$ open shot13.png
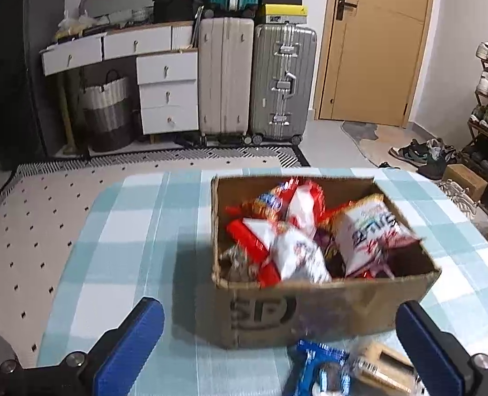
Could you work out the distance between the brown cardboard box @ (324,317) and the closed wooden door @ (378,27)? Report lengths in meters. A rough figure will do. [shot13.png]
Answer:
2.4 metres
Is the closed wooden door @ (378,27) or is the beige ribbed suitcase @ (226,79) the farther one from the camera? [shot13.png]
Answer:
the closed wooden door
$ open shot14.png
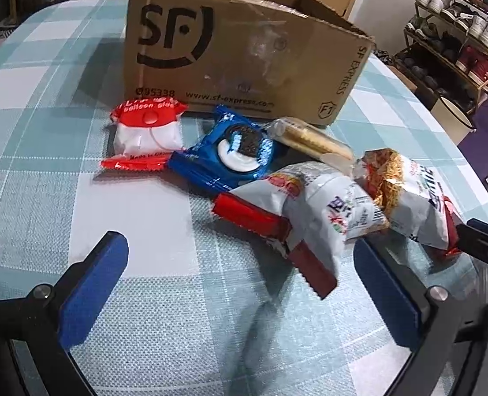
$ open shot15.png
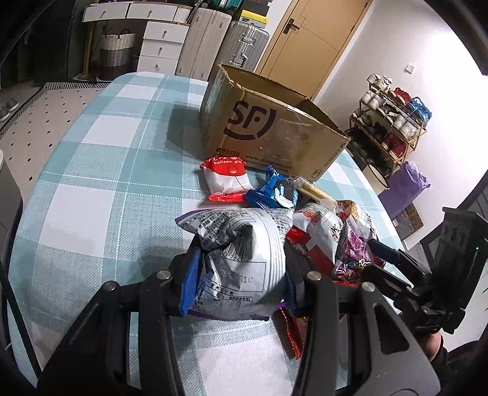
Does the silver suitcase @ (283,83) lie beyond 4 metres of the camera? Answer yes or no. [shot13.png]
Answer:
no
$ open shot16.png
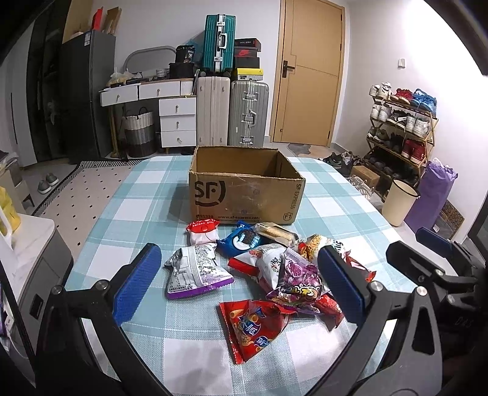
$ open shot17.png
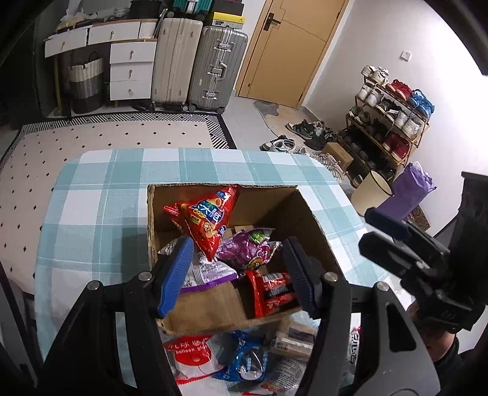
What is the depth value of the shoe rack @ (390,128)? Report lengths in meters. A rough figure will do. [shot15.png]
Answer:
1.2 metres
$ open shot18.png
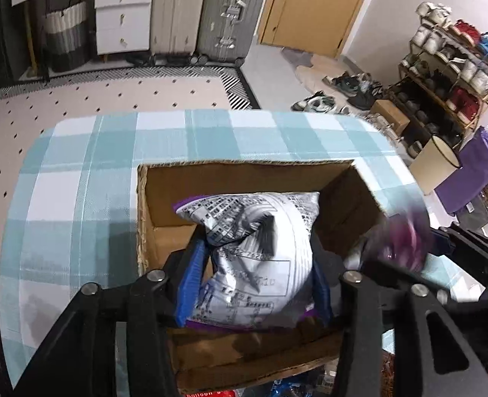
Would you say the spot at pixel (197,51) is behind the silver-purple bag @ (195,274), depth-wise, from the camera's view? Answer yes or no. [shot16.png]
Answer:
yes
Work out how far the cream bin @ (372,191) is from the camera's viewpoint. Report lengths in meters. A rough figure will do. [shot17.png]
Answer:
1.1 metres
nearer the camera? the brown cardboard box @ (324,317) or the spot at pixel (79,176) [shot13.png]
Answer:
the brown cardboard box @ (324,317)
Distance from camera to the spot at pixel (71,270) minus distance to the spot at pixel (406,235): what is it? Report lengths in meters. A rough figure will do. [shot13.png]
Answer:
0.1 metres
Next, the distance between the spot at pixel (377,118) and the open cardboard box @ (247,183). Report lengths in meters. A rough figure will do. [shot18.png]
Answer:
1.4 metres
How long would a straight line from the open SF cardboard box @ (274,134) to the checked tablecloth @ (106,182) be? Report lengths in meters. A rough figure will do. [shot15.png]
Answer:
0.2 metres
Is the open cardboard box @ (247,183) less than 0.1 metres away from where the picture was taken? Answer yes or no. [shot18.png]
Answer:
no
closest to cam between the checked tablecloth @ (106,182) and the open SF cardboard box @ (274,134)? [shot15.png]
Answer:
the checked tablecloth
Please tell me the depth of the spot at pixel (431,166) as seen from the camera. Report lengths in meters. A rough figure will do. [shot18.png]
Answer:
1.0 metres
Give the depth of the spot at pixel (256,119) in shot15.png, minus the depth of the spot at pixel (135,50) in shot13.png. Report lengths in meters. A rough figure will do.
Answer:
-1.1 metres
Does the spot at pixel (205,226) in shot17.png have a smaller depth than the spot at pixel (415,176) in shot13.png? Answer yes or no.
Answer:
yes
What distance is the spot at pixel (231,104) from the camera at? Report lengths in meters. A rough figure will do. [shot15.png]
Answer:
0.2 metres
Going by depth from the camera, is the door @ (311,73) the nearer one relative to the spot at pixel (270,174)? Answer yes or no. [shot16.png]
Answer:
no
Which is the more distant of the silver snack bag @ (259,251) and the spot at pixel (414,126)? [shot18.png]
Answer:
the spot at pixel (414,126)
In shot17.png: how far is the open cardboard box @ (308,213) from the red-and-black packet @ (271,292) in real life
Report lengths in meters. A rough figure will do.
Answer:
0.1 metres
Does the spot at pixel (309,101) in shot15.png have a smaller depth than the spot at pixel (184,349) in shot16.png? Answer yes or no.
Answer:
no
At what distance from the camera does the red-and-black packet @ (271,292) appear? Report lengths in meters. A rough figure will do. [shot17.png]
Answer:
0.2 metres
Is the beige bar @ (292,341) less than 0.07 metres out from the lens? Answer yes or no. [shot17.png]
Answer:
no
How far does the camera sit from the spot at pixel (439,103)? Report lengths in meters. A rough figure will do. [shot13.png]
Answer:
1.9 metres
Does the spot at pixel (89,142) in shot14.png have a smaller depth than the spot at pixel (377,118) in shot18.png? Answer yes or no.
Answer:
yes
